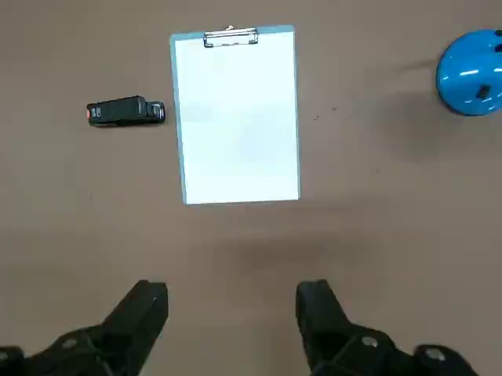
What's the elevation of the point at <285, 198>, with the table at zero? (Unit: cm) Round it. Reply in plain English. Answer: It's 0 cm up.
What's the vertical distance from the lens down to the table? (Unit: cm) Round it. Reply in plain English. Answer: The camera is at 57 cm.
